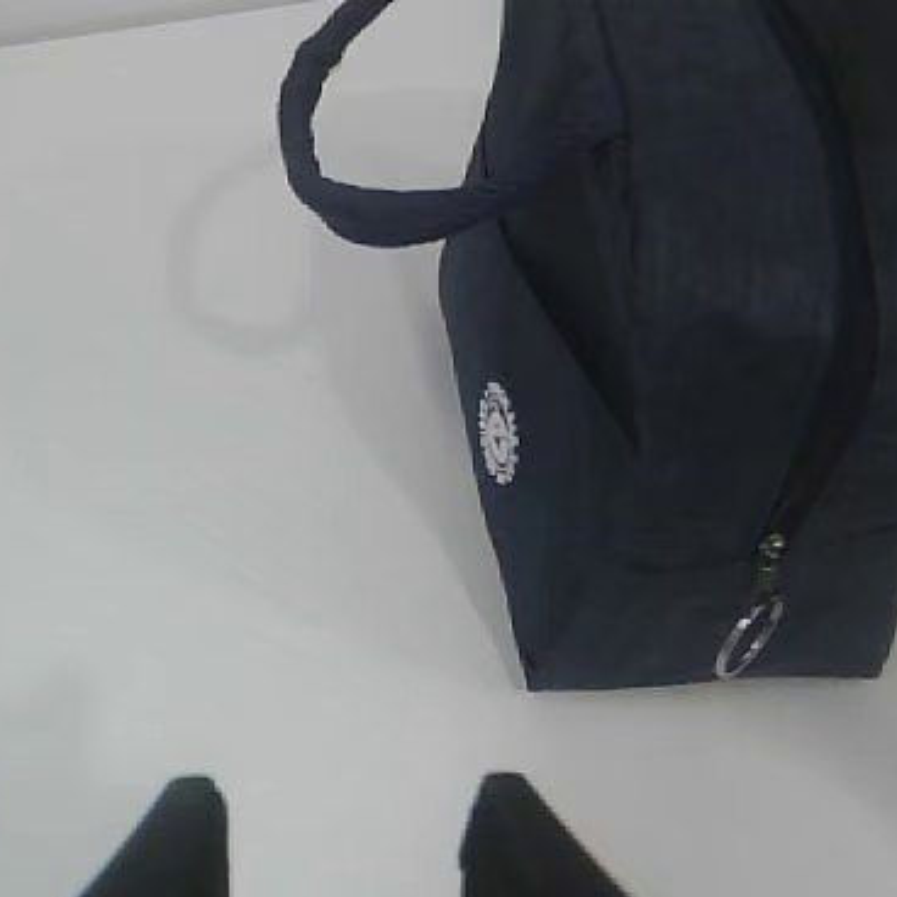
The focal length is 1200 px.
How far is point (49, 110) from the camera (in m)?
0.624
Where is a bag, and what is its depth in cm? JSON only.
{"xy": [751, 262], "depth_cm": 28.1}
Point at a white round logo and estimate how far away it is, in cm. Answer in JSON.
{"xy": [498, 420], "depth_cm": 39.1}
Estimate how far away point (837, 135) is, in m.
0.288
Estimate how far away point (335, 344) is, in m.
0.516
